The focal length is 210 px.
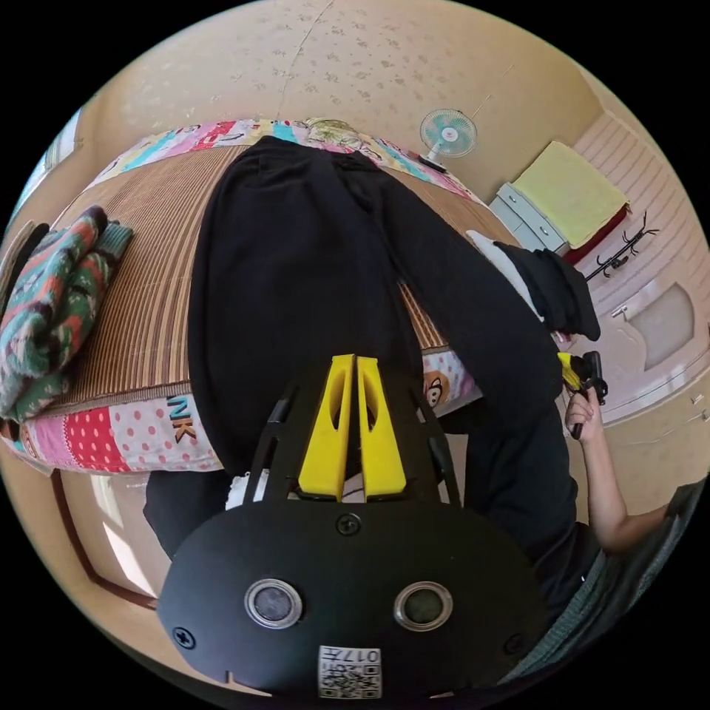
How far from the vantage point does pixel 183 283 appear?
208 millimetres

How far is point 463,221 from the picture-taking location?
0.665 meters

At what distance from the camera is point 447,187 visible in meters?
0.865

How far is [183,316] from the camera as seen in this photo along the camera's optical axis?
0.195 m

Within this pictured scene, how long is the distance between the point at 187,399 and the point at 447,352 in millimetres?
360

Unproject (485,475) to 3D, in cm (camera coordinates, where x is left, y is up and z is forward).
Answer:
(-29.2, -25.7, 38.3)

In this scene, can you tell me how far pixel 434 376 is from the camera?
304 mm

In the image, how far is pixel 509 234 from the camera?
0.863m

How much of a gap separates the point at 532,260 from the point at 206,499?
41.21 inches

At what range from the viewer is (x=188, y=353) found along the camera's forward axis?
17.2 centimetres

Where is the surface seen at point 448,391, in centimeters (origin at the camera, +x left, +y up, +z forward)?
(-15.1, -4.8, 32.8)

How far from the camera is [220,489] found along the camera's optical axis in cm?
18.5

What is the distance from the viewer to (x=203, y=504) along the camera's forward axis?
16.6 centimetres

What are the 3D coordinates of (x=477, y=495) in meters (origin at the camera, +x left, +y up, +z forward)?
(-0.273, -0.302, 0.373)

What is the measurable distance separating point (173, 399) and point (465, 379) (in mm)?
422
